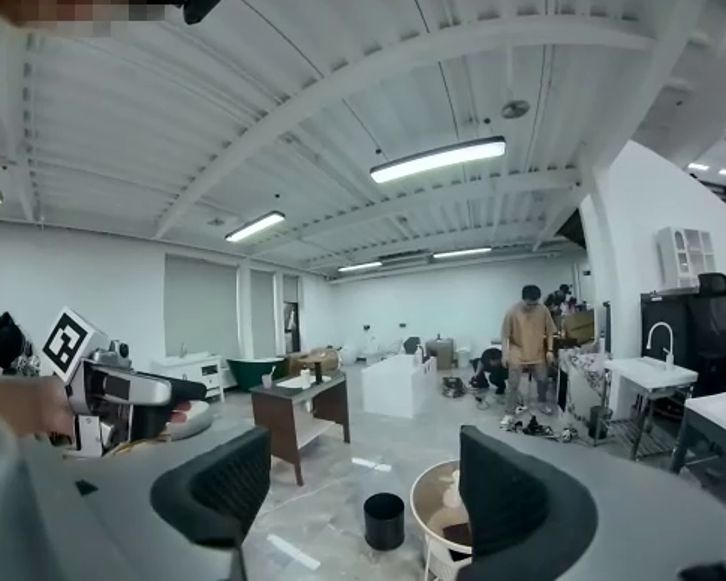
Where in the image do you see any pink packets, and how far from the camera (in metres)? I'd need a view that shows the pink packets, and this one doesn't.
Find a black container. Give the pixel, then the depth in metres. (383, 523), 0.79 meters
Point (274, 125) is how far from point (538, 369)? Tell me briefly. Just about 3.51 meters.
